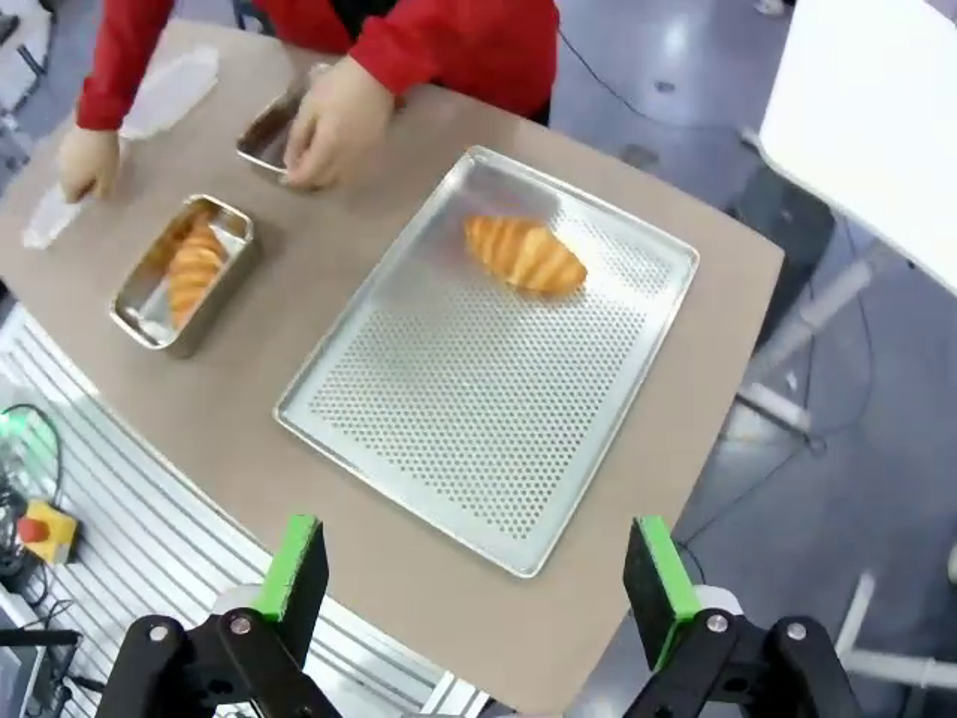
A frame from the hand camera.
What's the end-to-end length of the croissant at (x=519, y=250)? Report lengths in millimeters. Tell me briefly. Probably 115 mm.
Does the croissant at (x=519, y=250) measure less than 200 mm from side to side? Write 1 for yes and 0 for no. 1
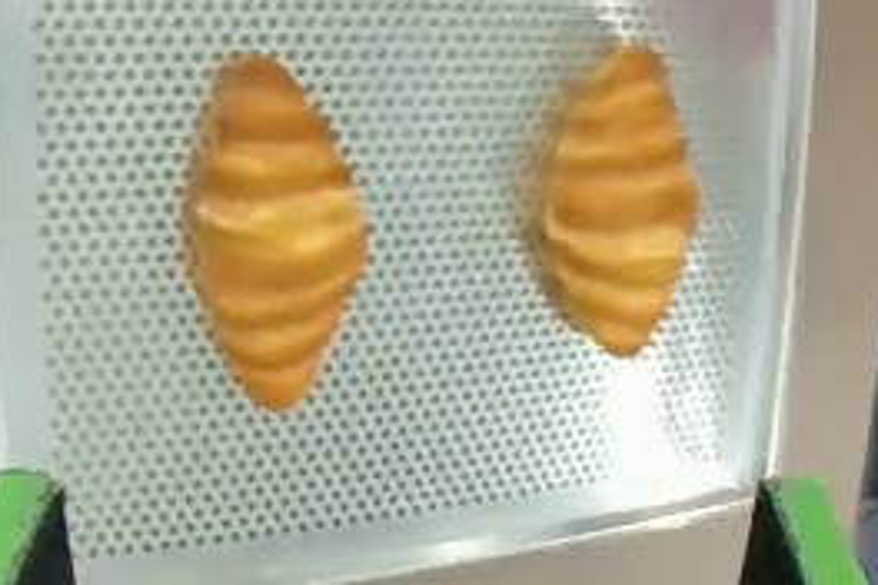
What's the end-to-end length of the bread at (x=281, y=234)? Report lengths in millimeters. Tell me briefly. Probably 146 mm.
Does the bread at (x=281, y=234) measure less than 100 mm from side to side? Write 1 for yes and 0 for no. 1
